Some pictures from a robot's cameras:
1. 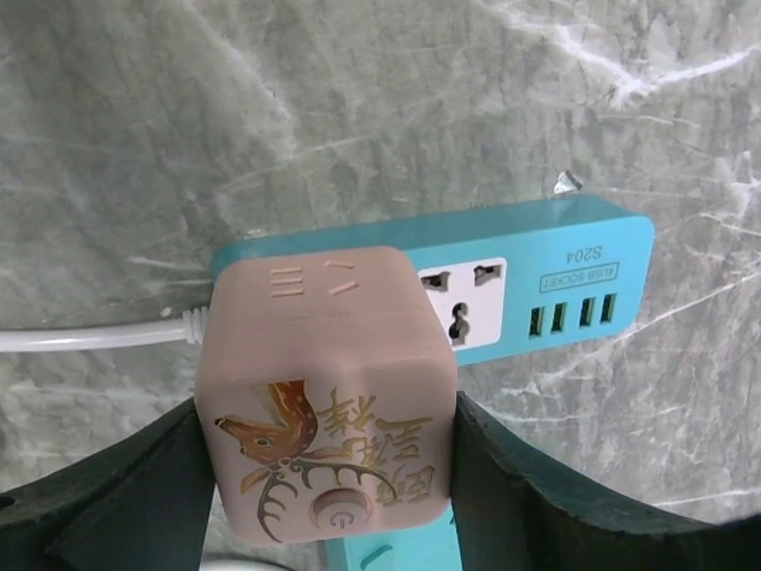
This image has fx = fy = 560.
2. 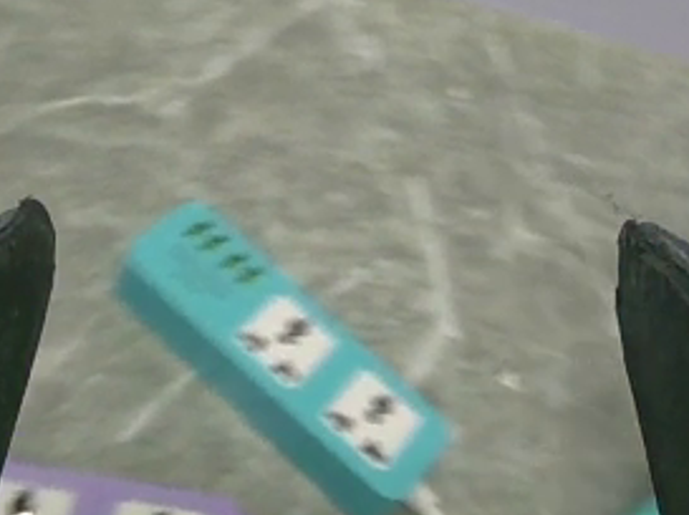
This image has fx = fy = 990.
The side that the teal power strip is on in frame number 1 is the right.
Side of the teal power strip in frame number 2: left.
